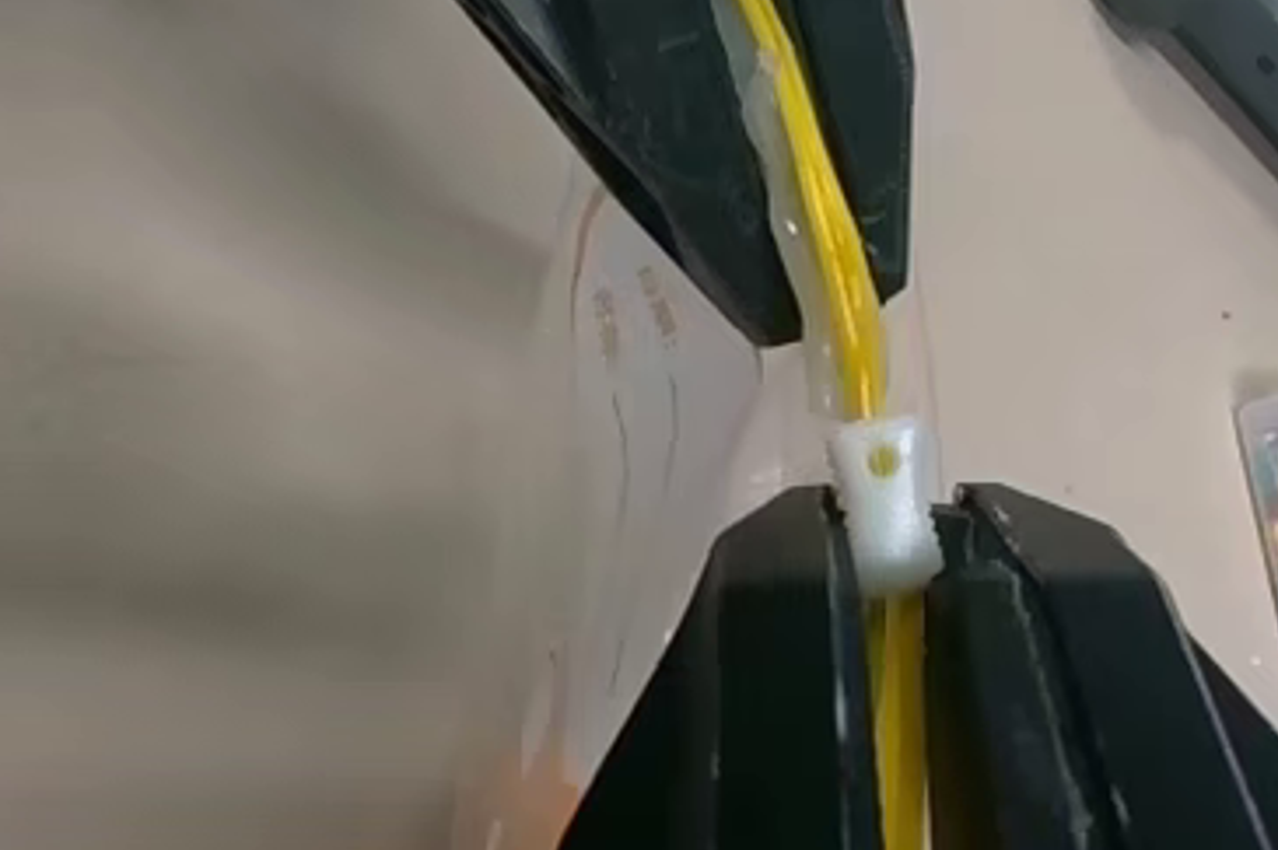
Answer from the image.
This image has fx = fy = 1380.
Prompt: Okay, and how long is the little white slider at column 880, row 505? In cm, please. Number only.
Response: 1

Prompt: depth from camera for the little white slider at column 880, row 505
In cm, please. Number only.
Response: 9

